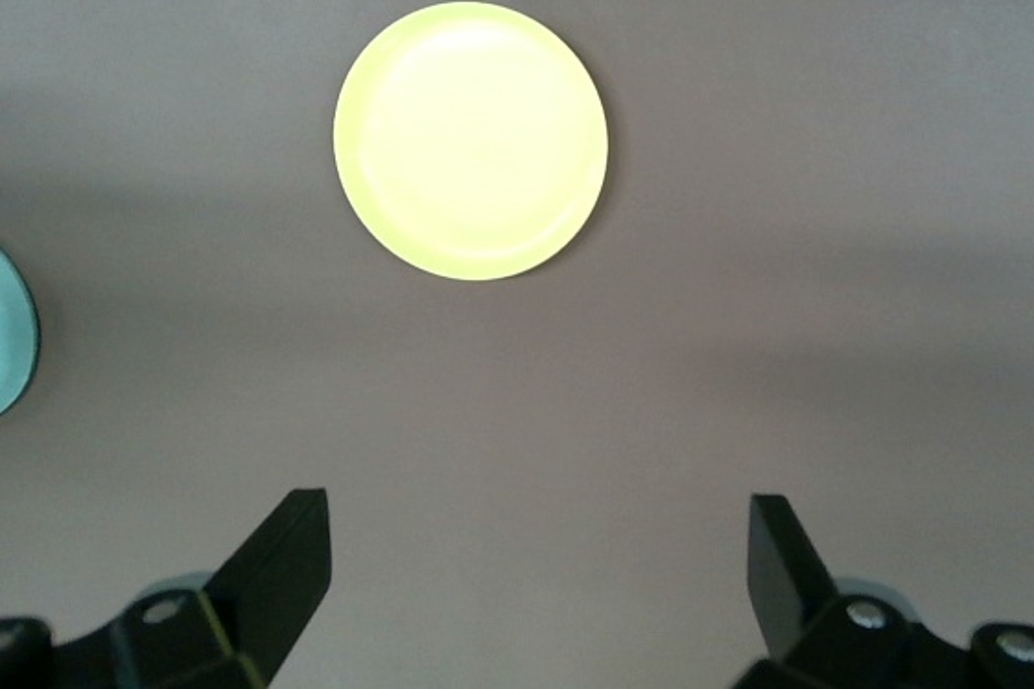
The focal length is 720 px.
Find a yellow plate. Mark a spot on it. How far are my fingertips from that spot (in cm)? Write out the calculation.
Where the fingertips would meet: pixel (547, 509), depth ≈ 16.4 cm
Yellow plate: pixel (469, 135), depth ≈ 48.9 cm
Ahead = object depth − fingertip depth = 48.9 − 16.4 = 32.5 cm
Right of the fingertips ≈ -7.5 cm
Down from the fingertips ≈ -13.8 cm
Distance = √(ahead² + right² + down²) = √(32.5² + (-7.5)² + (-13.8)²) = 36.1 cm
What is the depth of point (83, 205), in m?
0.521
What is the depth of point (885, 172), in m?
0.483
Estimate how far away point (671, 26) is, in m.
0.473
